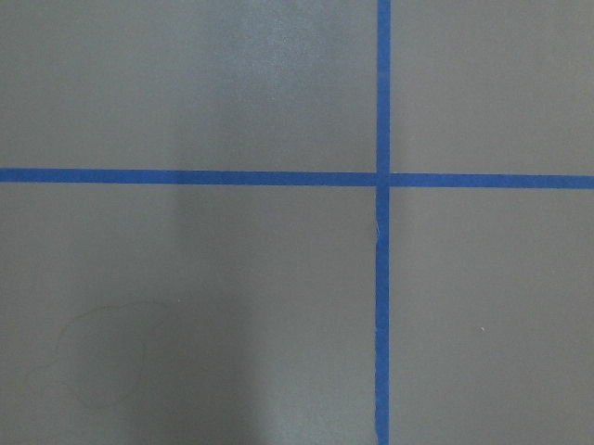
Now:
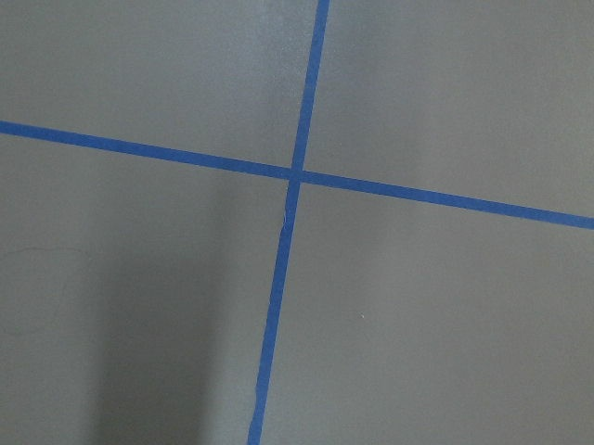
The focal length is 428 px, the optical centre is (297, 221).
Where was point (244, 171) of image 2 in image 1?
[325, 183]
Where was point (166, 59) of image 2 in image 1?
[217, 69]
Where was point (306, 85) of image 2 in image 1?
[379, 75]
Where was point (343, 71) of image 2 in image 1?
[418, 52]
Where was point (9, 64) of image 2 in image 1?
[41, 101]
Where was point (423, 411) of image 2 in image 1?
[563, 423]
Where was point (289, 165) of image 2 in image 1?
[373, 170]
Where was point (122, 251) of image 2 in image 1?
[203, 295]
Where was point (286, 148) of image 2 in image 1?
[367, 151]
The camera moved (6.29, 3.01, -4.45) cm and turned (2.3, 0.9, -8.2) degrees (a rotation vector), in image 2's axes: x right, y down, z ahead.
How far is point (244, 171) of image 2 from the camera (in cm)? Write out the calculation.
In image 1: (325, 183)
Lens distortion: small
Without the rotation = (325, 183) rotated by (-2.3, -0.9, 8.2) degrees = (322, 204)
Disparity in x = 322 − 244 = 78 px
Pixels from centre = 322 − 297 = 25 px
Depth = (focal length × move right − pixels from centre × move ahead) ÷ disparity = (428 × 6.29 − 25 × (-4.45)) ÷ 78 = (2692.12 − (-111.25)) ÷ 78 = 2803.37 ÷ 78 = 35.9 cm
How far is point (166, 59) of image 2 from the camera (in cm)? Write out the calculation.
In image 1: (217, 69)
Lens distortion: small
Without the rotation = (217, 69) rotated by (-2.3, -0.9, 8.2) degrees = (232, 78)
Disparity in x = 232 − 166 = 66 px
Pixels from centre = 232 − 297 = -65 px
Depth = (focal length × move right − pixels from centre × move ahead) ÷ disparity = (428 × 6.29 − (-65) × (-4.45)) ÷ 66 = (2692.12 − 289.25) ÷ 66 = 2402.87 ÷ 66 = 36.4 cm
